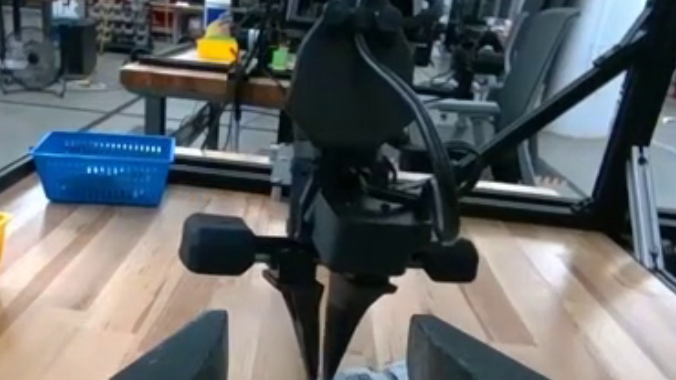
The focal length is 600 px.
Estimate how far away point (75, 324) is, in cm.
44.4
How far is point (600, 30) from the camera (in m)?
3.208
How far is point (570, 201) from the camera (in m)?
0.764
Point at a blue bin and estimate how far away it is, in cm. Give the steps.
Pixel: (101, 168)
Edges: (34, 165), (168, 171)
Apparent size = sqrt((168 - 34)^2 + (171 - 165)^2) = 134 px
Actual size ≈ 14.4 cm
Distance = focal length * actual size / apparent size = 600 * 14.4 / 134 = 64.5 cm
